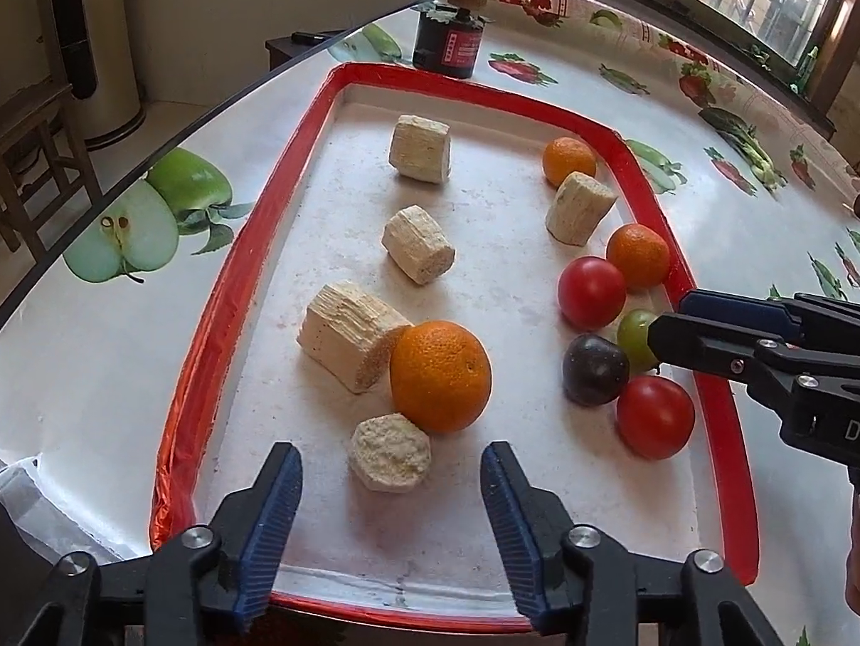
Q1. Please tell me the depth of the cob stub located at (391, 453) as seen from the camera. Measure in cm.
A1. 12.6

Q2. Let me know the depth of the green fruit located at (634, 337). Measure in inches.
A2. 6.7

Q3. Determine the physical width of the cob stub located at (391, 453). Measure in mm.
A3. 25

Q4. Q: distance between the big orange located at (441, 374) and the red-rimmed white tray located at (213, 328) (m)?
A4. 0.072

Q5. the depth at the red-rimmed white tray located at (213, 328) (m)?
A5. 0.131

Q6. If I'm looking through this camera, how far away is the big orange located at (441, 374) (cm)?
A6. 12.7

